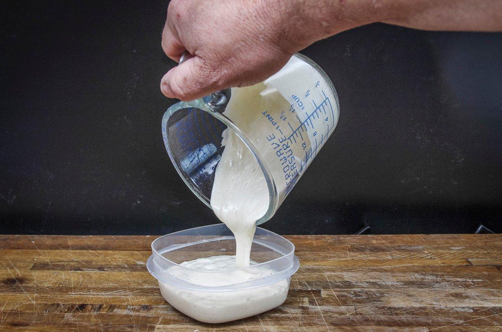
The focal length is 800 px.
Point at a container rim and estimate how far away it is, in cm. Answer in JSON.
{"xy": [165, 263], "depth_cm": 70.3}
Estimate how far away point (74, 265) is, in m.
0.807
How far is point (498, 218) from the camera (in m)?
0.935
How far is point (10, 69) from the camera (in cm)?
88.7
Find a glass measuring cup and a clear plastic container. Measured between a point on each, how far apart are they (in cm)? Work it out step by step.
Glass measuring cup: at (260, 126), depth ≈ 64.3 cm
Clear plastic container: at (220, 282), depth ≈ 68.8 cm
Offset across the image ≈ 13.7 cm
Depth offset = 68.8 - 64.3 = 4.5 cm
Total distance = √(offset across the image² + depth offset²) = √(13.7² + 4.5²) = 14.4 cm
